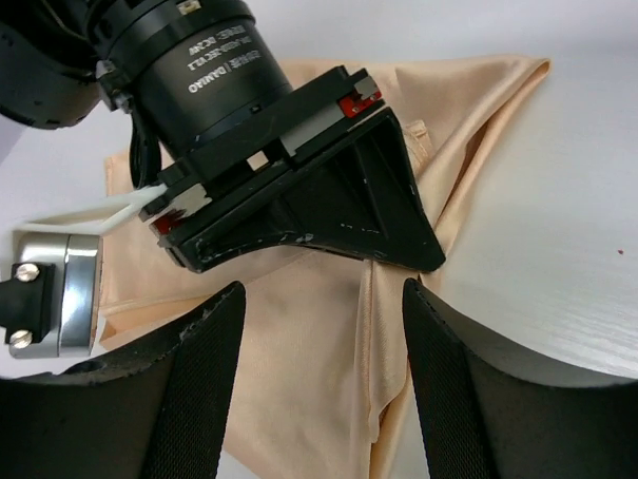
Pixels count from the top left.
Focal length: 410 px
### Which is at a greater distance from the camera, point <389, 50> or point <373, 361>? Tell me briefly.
Looking at point <389, 50> and point <373, 361>, the one further back is point <389, 50>.

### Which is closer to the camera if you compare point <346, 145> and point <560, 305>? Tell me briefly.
From the camera's viewpoint, the closer of point <346, 145> and point <560, 305> is point <346, 145>.

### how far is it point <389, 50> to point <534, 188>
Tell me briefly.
A straight line from point <389, 50> to point <534, 188> would be 0.150 meters long.

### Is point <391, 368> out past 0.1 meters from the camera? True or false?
True

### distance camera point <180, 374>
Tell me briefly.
In camera coordinates, point <180, 374> has a depth of 0.087 meters.

